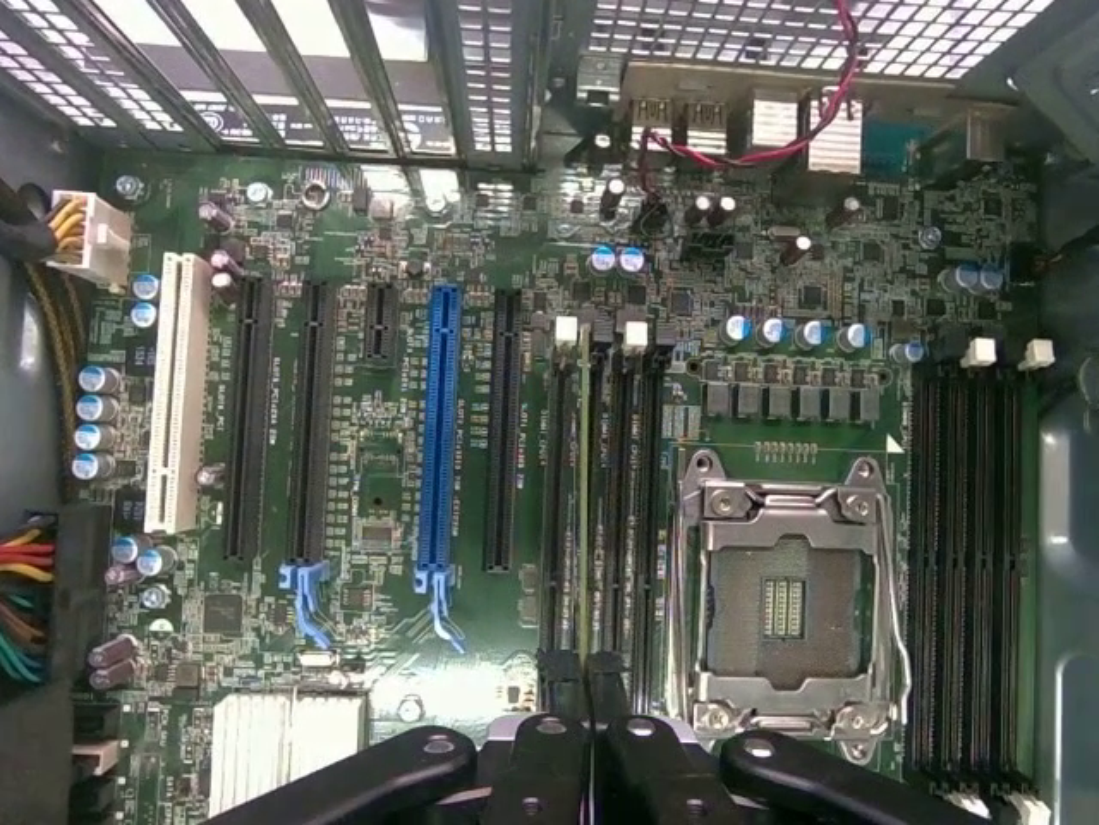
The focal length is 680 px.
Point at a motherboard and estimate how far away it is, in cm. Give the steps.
Pixel: (452, 428)
Endpoints: (84, 488), (1005, 499)
Size in pixels = sqrt((1005 - 84)**2 + (499 - 488)**2) = 921 px
Real size ~ 30.3 cm
Depth = focal length * real size / size in pixels = 680 * 30.3 / 921 = 22.4 cm
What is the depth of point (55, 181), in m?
0.207
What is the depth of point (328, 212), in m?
0.222
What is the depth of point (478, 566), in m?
0.219
